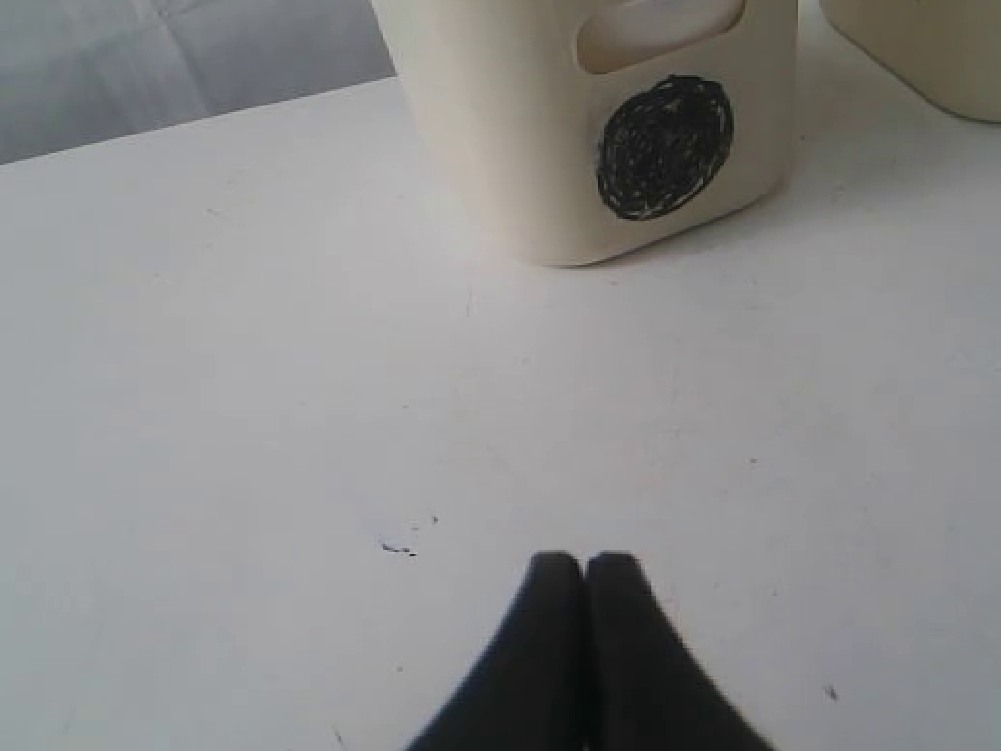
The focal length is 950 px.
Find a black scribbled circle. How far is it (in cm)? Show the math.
Location: (665, 148)
Endpoints: (598, 184), (730, 111)
Size in the image = sqrt((730 - 598)^2 + (184 - 111)^2) = 151 px
Actual size: about 6.9 cm
Depth = focal length * actual size / size in the image = 950 * 6.9 / 151 = 43.4 cm
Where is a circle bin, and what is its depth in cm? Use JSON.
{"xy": [593, 138], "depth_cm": 41.4}
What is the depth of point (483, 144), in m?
0.42
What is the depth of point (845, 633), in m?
0.28
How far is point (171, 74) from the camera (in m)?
0.73
